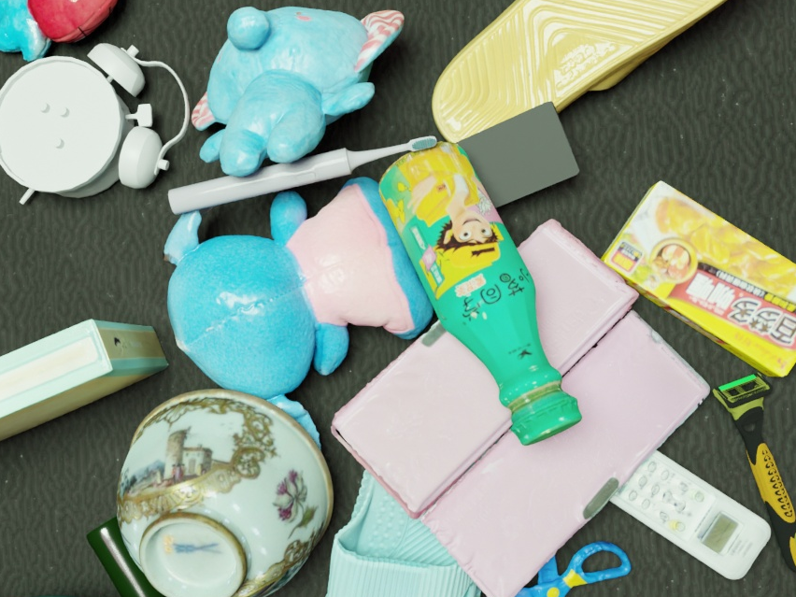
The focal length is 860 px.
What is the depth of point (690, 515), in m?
0.615
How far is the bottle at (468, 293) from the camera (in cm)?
57.9
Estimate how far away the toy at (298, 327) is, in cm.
63.6
